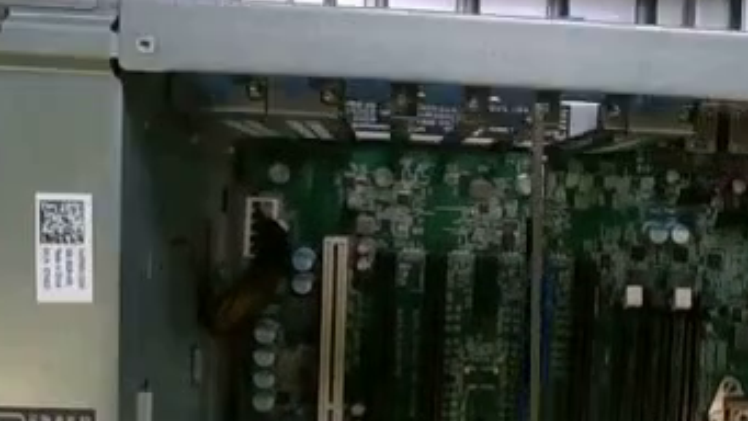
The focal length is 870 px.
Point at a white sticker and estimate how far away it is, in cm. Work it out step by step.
Pixel: (62, 213)
Endpoints: (64, 194), (64, 301)
Size in pixels = 301 − 194 = 107 px
Actual size ≈ 2.5 cm
Depth = focal length × actual size ÷ size in pixels = 870 × 2.5 ÷ 107 = 20.3 cm
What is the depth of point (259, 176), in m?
0.35
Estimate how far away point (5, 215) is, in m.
0.20
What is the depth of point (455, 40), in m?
0.20
